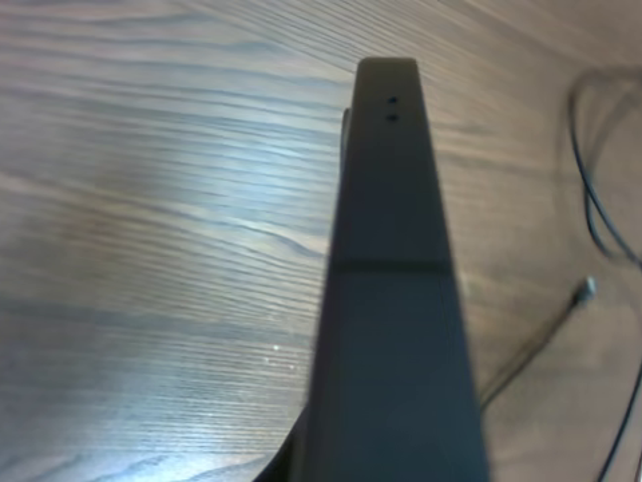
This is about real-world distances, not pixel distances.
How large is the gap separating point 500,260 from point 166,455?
0.999 ft

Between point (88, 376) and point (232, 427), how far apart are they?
9.9 centimetres

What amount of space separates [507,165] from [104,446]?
371 millimetres

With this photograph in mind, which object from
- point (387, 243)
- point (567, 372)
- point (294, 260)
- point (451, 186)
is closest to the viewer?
point (387, 243)

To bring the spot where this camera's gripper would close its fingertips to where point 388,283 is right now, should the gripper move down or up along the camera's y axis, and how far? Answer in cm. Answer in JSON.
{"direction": "up", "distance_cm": 2.9}

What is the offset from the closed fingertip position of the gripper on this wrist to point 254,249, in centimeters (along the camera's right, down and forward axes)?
(-5.1, -2.8, 20.8)

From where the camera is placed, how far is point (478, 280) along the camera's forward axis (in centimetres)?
37.3

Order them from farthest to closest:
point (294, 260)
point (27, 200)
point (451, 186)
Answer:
point (451, 186) → point (294, 260) → point (27, 200)

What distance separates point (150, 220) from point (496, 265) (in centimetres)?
28.4

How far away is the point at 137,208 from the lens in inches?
10.86

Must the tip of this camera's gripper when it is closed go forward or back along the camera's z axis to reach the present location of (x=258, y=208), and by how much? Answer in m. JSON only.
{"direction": "forward", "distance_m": 0.207}

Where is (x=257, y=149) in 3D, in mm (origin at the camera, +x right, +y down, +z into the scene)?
(-42, -62, 298)

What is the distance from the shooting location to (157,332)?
286mm

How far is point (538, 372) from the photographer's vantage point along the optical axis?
1.342ft

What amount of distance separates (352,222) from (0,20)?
0.911ft

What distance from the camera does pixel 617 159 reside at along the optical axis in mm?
423

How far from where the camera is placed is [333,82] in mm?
312

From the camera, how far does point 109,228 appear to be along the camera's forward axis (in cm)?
27.1

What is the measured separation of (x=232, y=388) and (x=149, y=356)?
0.195ft

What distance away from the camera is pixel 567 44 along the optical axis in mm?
387

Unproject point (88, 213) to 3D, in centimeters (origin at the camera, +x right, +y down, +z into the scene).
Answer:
(-13.7, -1.6, 26.7)

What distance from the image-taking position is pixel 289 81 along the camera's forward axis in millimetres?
301

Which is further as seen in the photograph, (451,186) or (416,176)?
(451,186)

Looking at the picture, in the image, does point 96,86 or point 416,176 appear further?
point 96,86

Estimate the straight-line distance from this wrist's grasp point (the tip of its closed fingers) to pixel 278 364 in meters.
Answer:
0.231

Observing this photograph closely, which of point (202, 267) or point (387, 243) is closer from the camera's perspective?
point (387, 243)

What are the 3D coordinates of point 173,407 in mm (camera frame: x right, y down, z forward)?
(-97, 110, 294)
